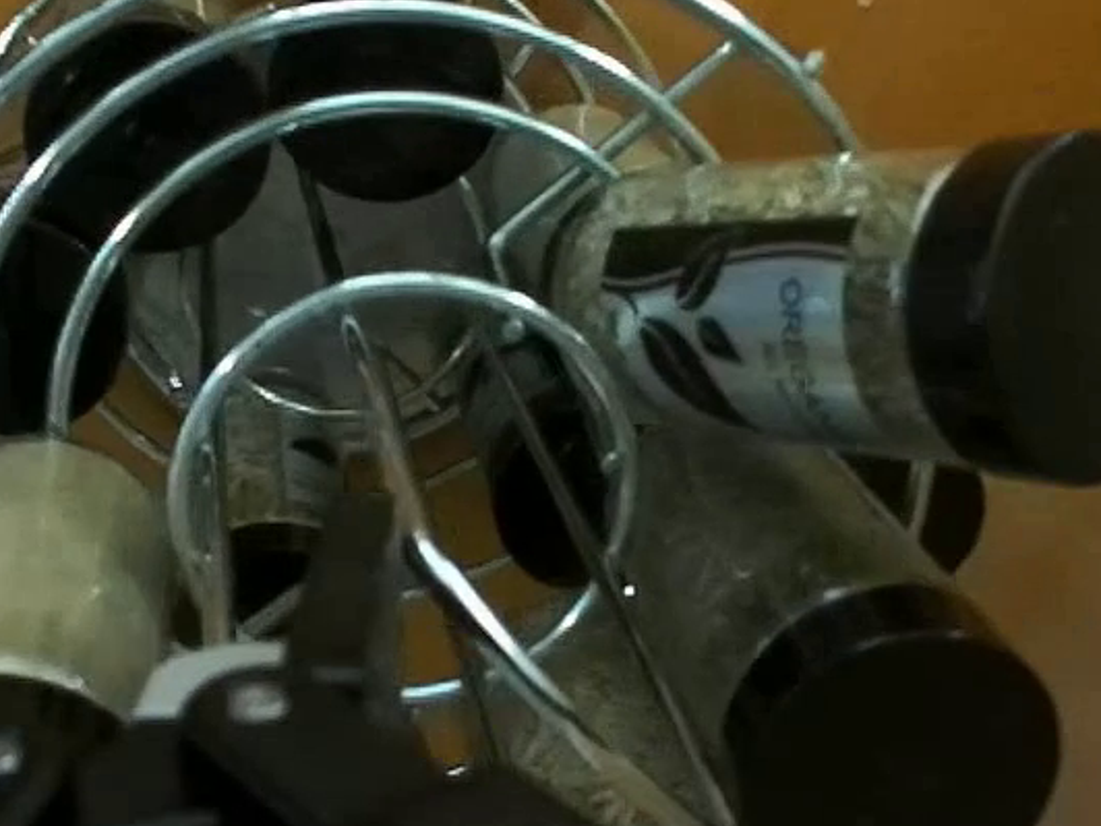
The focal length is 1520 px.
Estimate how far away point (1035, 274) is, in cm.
16.6
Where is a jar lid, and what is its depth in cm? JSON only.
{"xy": [888, 729], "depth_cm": 18.5}
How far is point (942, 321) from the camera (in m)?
0.17
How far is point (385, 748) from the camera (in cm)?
10.6
